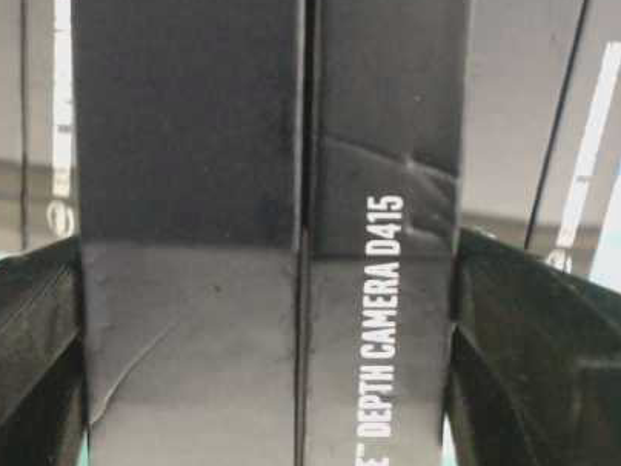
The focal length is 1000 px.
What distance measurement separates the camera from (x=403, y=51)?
0.382 ft

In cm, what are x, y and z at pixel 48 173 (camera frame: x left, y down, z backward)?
(7.7, -1.8, -28.9)

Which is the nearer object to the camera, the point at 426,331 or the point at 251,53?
the point at 251,53

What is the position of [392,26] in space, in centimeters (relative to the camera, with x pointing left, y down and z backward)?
(-0.9, -2.4, -11.5)

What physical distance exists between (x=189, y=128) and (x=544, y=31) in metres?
0.171

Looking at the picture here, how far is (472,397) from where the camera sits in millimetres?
133

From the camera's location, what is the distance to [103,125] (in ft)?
0.394

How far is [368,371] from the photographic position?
14.2 centimetres

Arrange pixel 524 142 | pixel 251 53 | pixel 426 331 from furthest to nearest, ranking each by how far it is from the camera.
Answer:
pixel 524 142 → pixel 426 331 → pixel 251 53

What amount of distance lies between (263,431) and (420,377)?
0.081 ft

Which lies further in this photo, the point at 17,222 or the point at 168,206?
the point at 17,222

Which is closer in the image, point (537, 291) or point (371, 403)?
point (537, 291)

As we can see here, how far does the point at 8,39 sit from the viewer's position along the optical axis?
10.67 inches

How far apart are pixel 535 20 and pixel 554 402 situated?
186 millimetres

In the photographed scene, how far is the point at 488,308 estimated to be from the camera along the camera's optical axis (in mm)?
121

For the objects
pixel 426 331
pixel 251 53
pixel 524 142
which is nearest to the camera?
pixel 251 53

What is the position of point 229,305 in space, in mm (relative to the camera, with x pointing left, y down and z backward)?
(11, 10, -136)

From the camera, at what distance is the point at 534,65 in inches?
10.73

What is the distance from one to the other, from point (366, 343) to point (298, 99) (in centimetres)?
3.8

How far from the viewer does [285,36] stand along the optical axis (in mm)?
115

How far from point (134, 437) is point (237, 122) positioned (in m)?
0.054

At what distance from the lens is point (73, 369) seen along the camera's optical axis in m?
0.136

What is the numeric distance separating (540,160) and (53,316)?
189 mm
